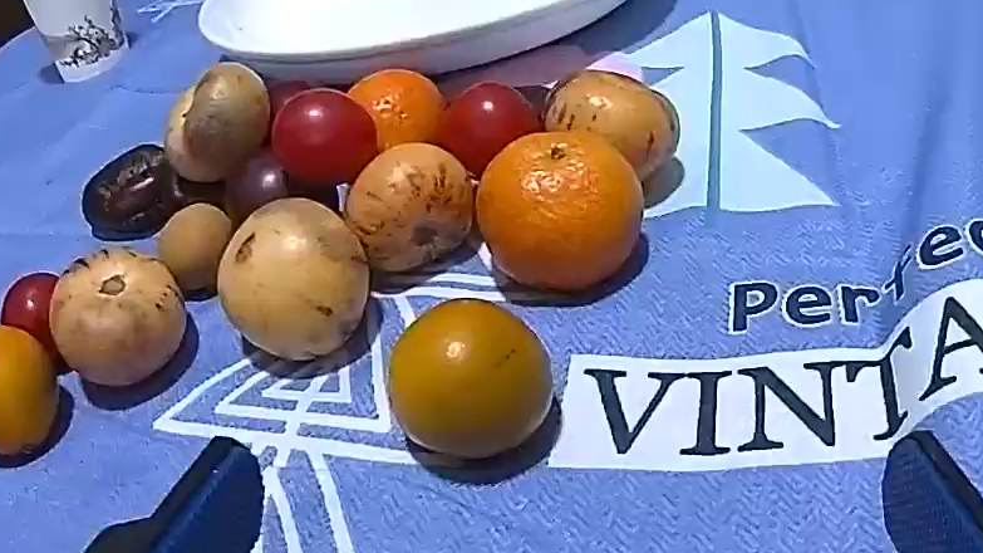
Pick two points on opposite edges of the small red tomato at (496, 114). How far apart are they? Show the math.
True span ≈ 2.9 cm
Endpoints: (449, 150), (522, 95)
Span in pixels = √((522 − 449)² + (150 − 95)²) = 91 px
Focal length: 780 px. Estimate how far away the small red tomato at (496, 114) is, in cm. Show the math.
Depth = focal length × true span ÷ span in pixels = 780 × 2.9 ÷ 91 = 24.9 cm
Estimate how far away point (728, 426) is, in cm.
17.8
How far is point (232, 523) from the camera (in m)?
0.095
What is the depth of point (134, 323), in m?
0.195
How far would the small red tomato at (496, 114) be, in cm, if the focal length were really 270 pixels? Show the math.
Depth = focal length × true span ÷ span in pixels = 270 × 2.9 ÷ 91 = 8.6 cm
